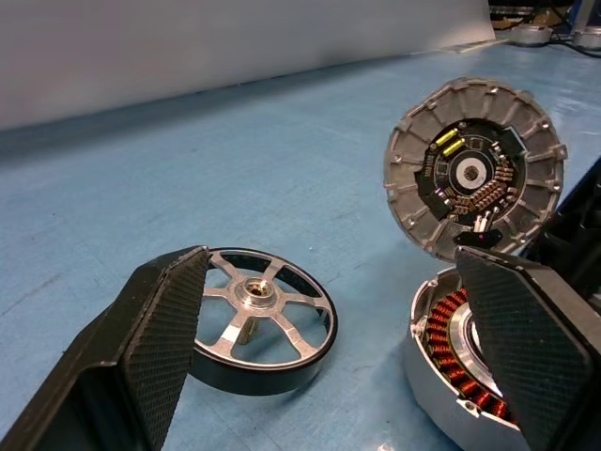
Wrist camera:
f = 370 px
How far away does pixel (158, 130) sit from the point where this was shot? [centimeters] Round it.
Close to 47cm.
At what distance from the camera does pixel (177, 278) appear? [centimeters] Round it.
I'd say 8cm.
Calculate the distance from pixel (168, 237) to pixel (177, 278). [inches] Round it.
Around 8in.
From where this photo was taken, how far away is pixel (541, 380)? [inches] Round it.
I'd estimate 3in.
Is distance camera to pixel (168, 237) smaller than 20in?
Yes.
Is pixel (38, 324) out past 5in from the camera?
Yes.
